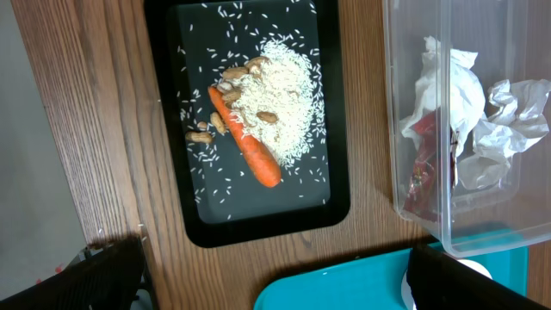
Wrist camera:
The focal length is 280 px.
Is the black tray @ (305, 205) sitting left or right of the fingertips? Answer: My answer: right.
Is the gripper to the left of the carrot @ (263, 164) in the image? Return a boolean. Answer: false
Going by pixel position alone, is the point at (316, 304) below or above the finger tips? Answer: In the photo, the point at (316, 304) is below the finger tips.
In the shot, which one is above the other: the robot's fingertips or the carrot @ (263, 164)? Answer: The carrot @ (263, 164) appears above the robot's fingertips in the shot.
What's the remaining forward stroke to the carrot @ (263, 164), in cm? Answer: 21 centimeters in the pointing direction.
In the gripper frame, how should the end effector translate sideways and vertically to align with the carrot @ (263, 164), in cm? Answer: The in-plane displacement from the gripper axis to the carrot @ (263, 164) amounts to 1 centimeter to the left and 7 centimeters down.
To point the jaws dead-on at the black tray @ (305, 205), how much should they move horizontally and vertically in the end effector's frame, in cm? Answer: Go 4 centimeters to the right and 14 centimeters down.
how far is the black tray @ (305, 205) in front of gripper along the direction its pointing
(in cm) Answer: About 22 centimeters, forward only.
